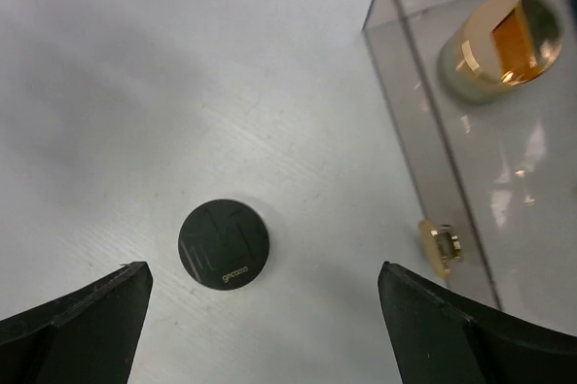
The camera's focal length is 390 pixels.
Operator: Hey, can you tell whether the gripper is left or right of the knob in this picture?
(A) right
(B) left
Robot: B
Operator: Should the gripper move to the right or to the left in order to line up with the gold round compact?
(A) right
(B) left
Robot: A
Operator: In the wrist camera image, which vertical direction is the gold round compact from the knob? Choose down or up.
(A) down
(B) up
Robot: B
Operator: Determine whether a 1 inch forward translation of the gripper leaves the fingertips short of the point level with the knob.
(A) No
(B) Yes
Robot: B
